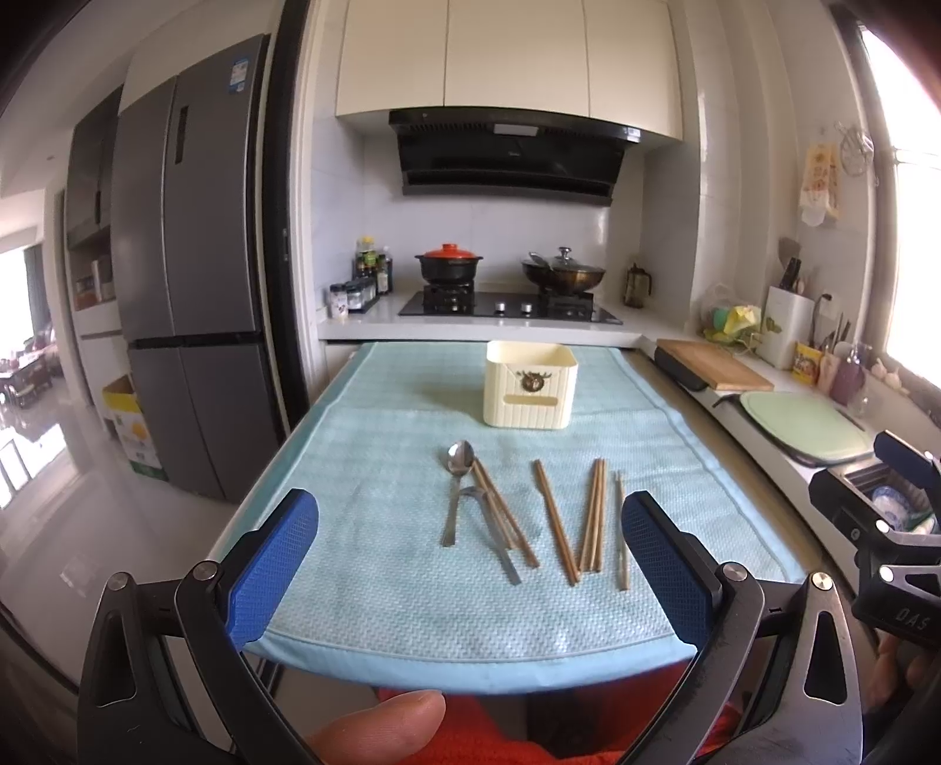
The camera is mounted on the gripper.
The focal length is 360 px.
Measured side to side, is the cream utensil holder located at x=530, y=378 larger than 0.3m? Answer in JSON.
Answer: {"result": false}
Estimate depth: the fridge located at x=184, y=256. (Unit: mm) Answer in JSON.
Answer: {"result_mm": 894}
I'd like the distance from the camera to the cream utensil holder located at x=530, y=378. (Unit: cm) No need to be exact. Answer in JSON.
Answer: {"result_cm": 61}
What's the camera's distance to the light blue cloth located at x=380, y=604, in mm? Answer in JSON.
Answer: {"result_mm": 323}
